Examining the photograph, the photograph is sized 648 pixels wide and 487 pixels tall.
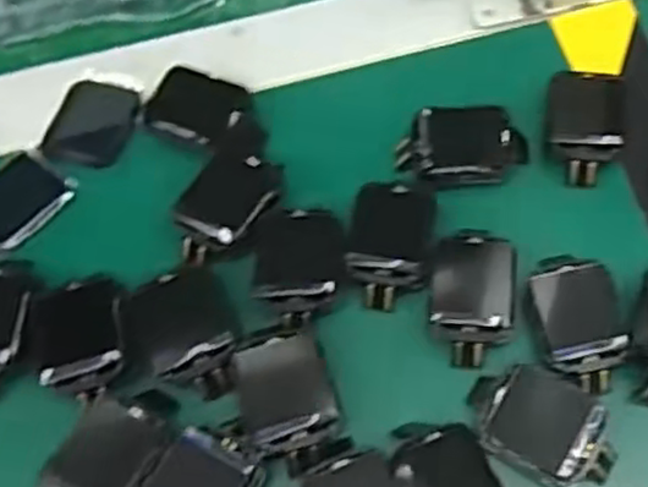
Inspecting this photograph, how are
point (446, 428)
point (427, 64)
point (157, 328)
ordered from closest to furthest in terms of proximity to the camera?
point (446, 428), point (157, 328), point (427, 64)

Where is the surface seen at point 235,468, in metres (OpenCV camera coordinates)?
(-0.029, 0.075, 0.289)

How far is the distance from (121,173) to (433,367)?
149mm

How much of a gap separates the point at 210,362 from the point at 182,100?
0.112m

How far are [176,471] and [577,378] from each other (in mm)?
141

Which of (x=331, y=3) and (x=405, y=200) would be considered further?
(x=331, y=3)

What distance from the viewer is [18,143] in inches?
14.60

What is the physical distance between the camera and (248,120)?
35.2 cm

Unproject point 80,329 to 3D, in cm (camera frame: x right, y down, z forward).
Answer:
(-8.6, 3.1, 31.7)

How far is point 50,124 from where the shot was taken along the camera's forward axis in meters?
0.371

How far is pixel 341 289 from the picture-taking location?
0.317m

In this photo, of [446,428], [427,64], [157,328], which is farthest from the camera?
[427,64]

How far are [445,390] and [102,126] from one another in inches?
7.19

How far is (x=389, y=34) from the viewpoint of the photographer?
374 mm

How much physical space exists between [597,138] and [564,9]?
0.247 ft

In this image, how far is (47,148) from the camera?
36.5 cm

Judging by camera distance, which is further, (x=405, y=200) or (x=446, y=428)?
(x=405, y=200)

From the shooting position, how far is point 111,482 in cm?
29.2

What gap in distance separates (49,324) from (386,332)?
0.122 meters

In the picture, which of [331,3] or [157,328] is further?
[331,3]

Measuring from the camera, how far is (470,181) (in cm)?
33.0

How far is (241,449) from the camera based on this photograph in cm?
29.3

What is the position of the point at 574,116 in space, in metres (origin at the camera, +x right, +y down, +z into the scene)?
(0.105, -0.053, 0.339)
